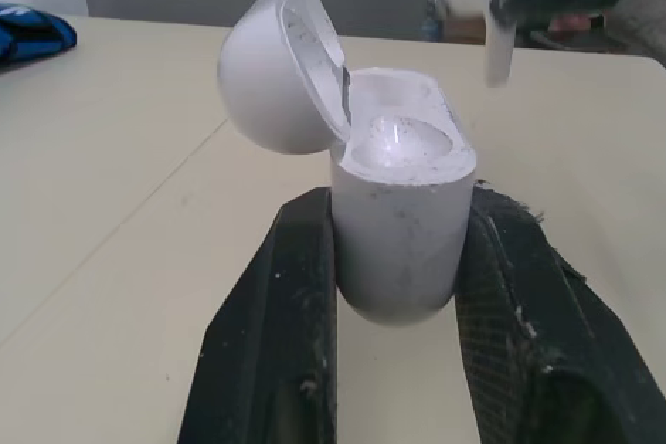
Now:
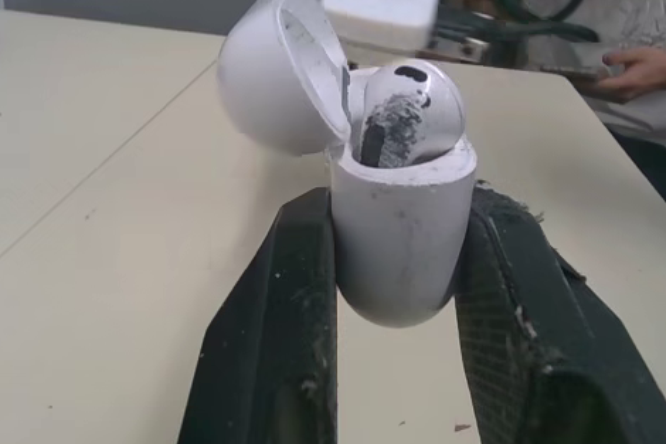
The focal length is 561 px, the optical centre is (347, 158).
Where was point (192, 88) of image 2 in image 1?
hidden
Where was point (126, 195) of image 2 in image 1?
[211, 184]
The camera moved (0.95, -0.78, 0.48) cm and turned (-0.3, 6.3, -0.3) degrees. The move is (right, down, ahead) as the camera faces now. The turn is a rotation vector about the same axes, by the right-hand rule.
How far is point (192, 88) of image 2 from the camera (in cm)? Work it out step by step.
Match in image 1: hidden, so can't triangulate
Estimated depth ≈ 50.3 cm
